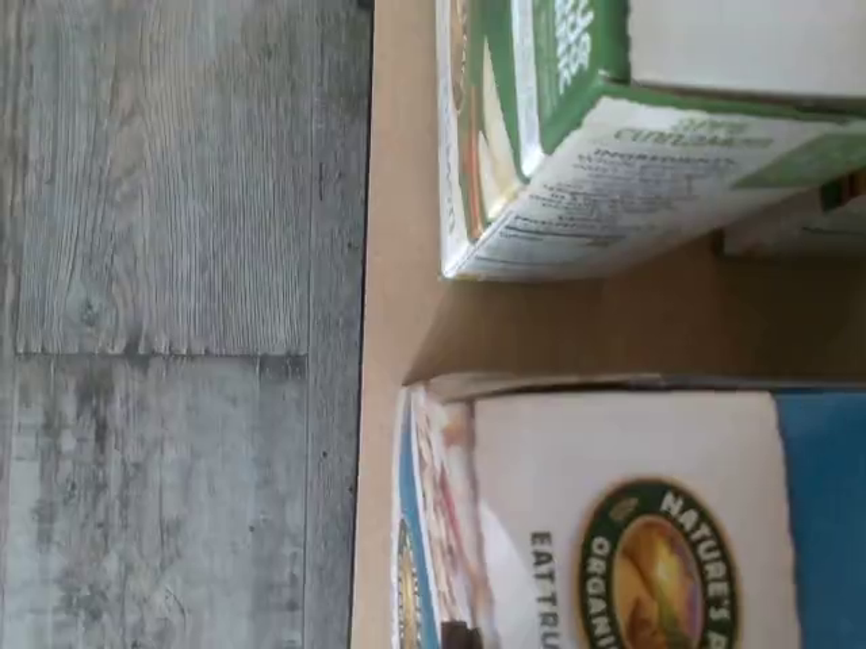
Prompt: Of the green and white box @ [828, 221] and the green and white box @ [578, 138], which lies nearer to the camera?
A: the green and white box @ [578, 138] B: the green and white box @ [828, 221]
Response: A

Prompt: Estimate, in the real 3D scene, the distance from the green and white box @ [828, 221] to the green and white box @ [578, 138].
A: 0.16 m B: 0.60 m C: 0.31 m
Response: A

